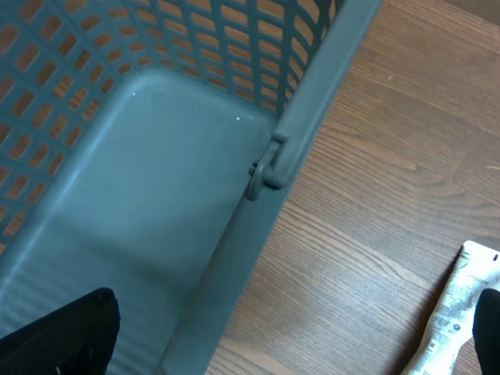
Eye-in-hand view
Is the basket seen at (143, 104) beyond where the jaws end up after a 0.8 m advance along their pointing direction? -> no
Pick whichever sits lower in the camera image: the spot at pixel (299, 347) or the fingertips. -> the spot at pixel (299, 347)
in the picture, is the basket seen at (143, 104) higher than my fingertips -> yes
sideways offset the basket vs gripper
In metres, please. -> 0.186 left
